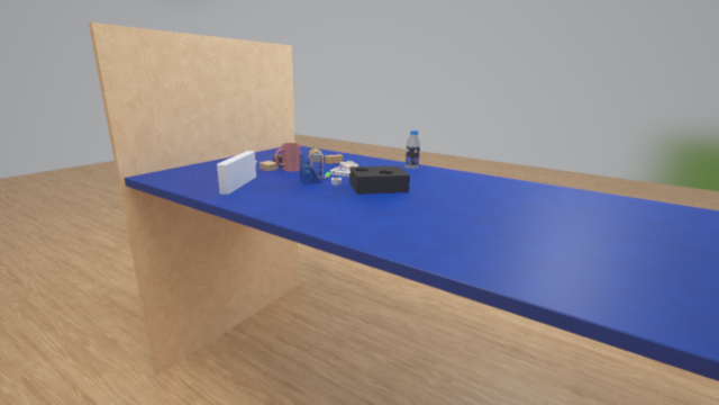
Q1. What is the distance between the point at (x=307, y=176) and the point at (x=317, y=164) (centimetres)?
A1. 8.5 cm

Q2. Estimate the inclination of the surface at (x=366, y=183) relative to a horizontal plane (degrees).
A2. 90 deg

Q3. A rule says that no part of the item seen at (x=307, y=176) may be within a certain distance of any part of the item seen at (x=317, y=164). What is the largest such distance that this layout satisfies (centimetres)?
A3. 1.3 cm

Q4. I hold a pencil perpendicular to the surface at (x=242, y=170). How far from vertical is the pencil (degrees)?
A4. 90 deg

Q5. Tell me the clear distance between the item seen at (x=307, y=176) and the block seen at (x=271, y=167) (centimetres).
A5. 17.2 cm

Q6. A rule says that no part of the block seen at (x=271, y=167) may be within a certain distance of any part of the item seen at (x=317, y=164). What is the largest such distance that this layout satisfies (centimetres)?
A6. 16.0 cm

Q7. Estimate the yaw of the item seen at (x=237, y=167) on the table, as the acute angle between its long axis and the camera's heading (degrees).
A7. 8 deg

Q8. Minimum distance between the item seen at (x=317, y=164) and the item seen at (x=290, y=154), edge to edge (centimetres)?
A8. 9.9 cm

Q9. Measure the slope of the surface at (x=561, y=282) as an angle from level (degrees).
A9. 0 deg

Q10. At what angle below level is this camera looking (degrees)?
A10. 19 deg

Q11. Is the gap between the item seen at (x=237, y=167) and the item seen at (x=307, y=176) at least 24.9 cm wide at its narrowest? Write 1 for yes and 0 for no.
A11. 0

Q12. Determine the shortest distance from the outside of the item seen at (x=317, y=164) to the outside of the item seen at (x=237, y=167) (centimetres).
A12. 18.0 cm

